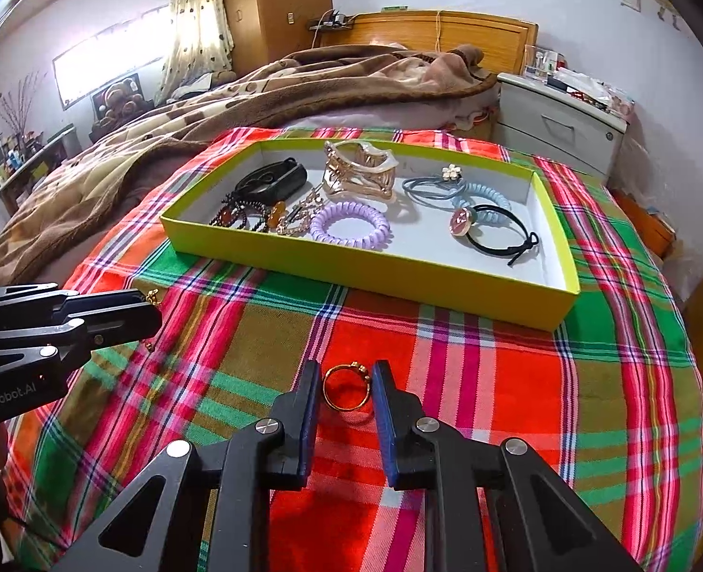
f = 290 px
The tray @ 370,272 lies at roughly 0.15 meters from the camera.
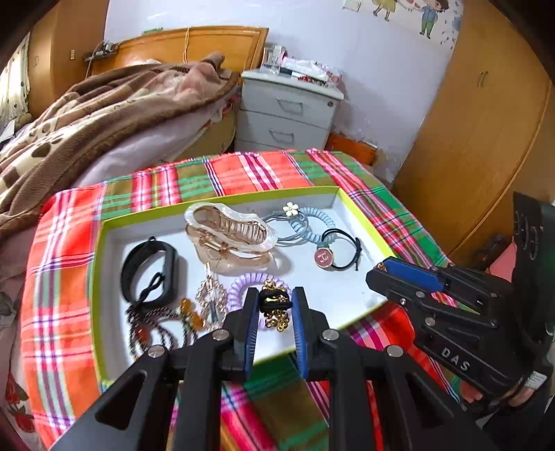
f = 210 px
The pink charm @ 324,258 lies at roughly 0.21 meters from the camera.
